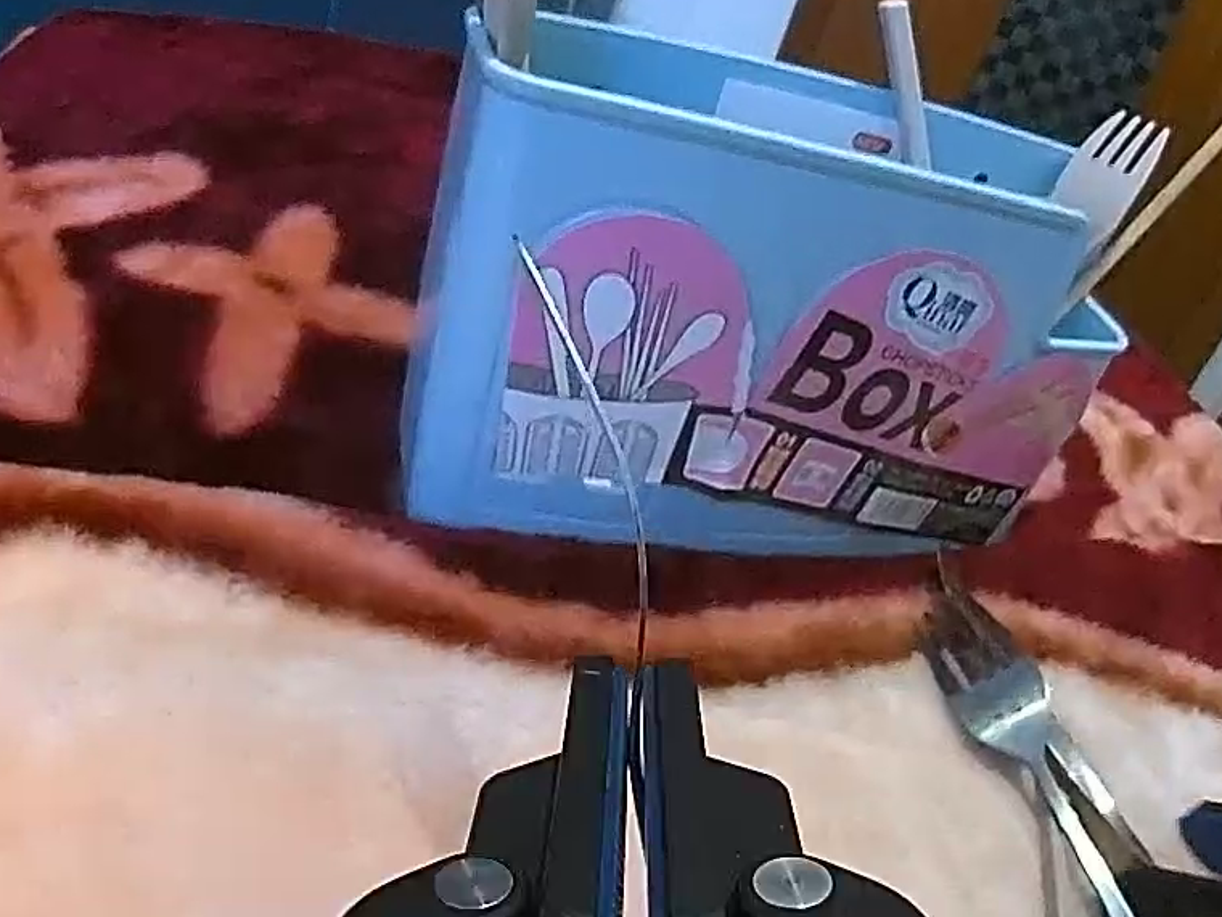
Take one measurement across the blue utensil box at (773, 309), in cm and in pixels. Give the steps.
Actual span ≈ 12.8 cm
Endpoints: (740, 550), (807, 69)
Apparent span = √((807 − 740)² + (550 − 69)²) = 486 px
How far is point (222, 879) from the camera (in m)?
0.15
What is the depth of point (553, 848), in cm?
8.5
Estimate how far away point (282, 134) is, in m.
0.36
